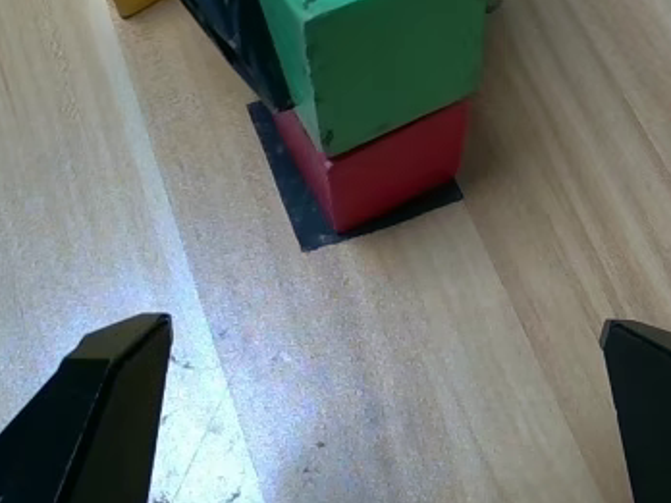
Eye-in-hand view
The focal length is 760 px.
the spot at (143,35) camera range - 25.2 centimeters
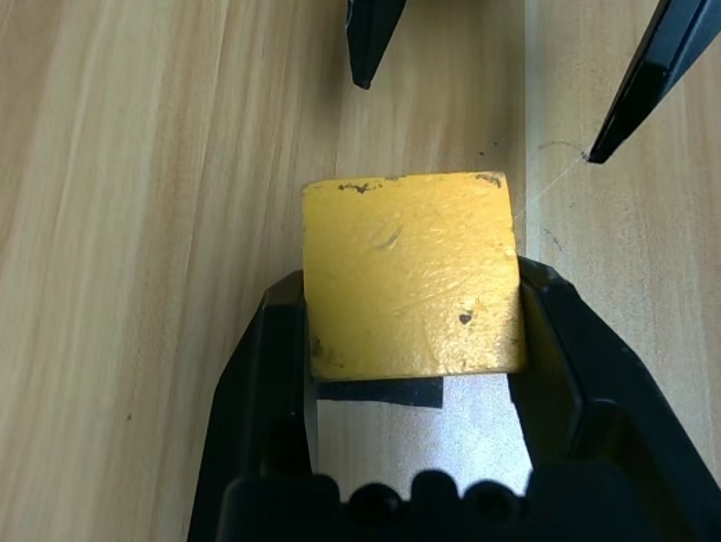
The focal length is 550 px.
the spot at (595,438) camera range - 8.4 centimeters
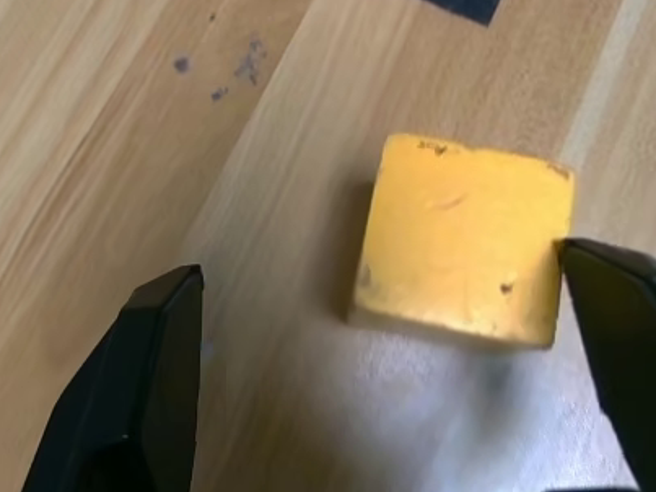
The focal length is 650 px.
the spot at (36,114) camera range - 17.6 centimeters
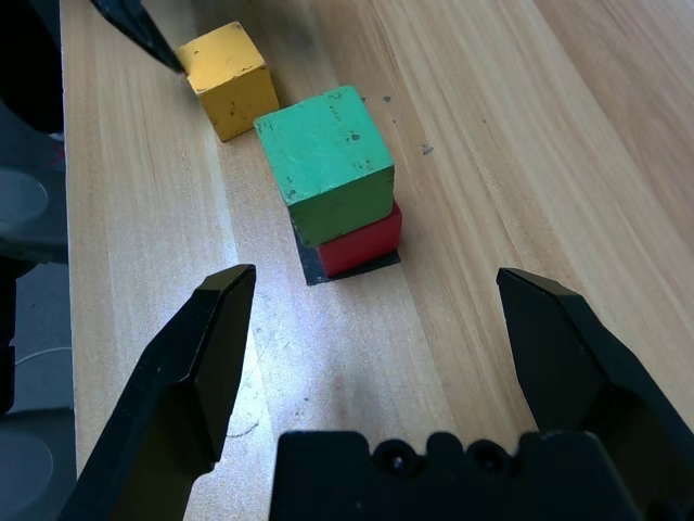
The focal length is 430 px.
the spot at (569,144) camera range - 23.5 centimeters
